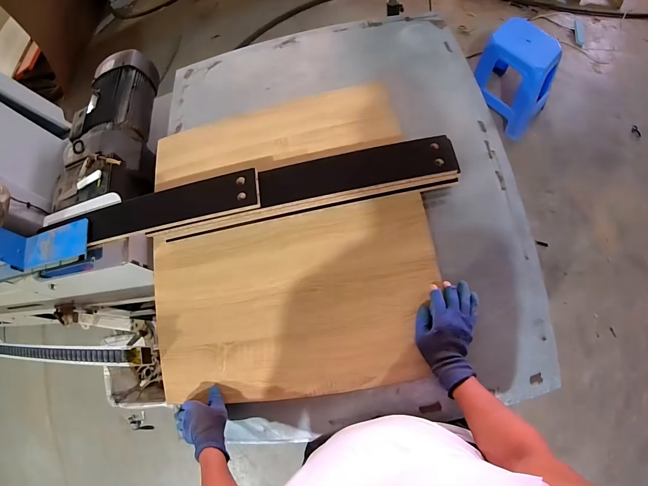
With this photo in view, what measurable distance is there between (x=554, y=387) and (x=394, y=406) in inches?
13.00

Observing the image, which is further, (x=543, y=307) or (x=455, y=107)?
(x=455, y=107)

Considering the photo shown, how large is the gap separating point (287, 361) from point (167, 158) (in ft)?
1.799

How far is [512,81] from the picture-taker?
5.269ft

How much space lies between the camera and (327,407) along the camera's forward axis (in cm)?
62.0

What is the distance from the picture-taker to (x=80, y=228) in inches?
25.23

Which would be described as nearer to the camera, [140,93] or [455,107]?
[455,107]

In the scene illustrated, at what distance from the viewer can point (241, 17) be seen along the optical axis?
1.876m

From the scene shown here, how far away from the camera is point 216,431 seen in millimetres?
522

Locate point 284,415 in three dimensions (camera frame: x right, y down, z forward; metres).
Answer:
(-0.077, 0.327, 0.622)

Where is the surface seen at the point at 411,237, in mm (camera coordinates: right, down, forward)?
(164, -9, 662)

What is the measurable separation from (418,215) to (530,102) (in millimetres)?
1065

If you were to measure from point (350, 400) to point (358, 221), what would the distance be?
1.117ft

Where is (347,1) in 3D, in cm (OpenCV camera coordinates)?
(12.6, -139.0, 173.0)

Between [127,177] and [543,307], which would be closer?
[543,307]

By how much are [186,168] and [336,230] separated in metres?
0.383

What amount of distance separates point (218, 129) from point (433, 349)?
0.655 meters

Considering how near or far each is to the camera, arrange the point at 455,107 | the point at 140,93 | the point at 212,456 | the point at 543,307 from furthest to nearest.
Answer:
the point at 140,93 → the point at 455,107 → the point at 543,307 → the point at 212,456

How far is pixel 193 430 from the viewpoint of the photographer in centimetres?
54.0

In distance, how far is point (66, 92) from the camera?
1.921 meters

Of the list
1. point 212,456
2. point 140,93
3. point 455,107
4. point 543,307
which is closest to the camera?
point 212,456

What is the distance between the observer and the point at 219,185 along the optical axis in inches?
24.45

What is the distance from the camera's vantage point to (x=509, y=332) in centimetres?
61.3
